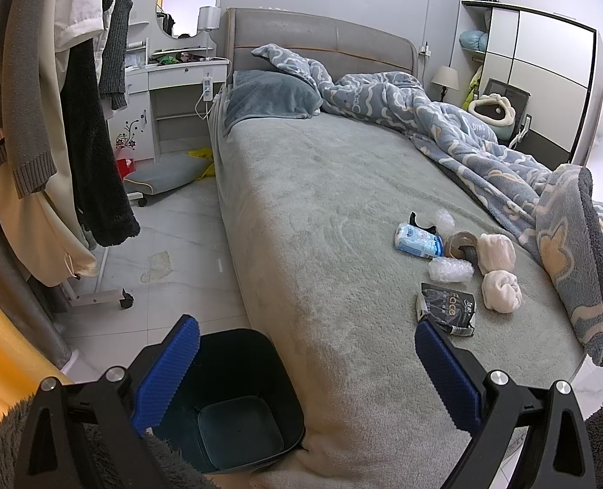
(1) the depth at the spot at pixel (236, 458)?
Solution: 433 millimeters
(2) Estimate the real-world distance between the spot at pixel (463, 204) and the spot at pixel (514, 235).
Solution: 143 millimeters
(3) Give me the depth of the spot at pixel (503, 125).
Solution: 1442 millimeters
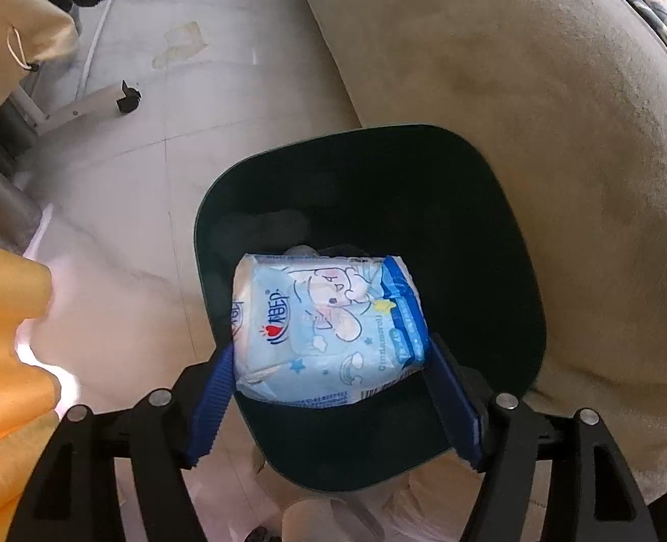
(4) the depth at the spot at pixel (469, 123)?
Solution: 211 millimeters
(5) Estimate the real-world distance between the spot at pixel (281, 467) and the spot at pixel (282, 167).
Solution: 189 millimeters
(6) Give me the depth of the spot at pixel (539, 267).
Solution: 188 millimeters
